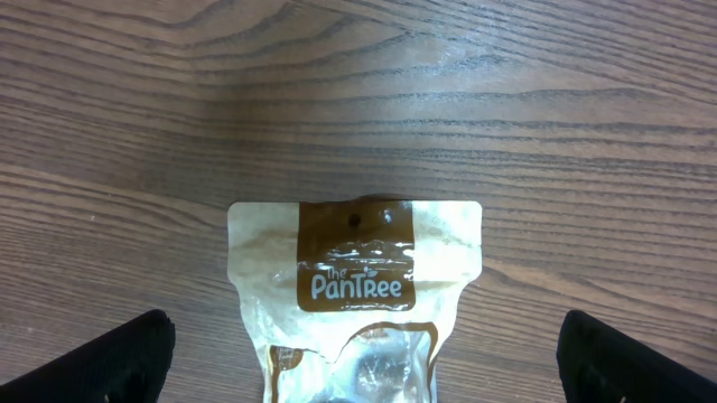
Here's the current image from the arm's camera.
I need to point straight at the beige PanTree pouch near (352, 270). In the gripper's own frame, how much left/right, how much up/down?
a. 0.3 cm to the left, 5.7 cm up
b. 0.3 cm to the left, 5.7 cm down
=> b
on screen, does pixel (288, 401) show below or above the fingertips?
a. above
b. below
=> b
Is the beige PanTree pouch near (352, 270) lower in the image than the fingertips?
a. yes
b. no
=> b
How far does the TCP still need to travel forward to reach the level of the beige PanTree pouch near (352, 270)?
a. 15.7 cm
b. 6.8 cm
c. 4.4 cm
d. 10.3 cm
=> d
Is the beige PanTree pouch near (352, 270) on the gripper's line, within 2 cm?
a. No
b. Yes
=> a
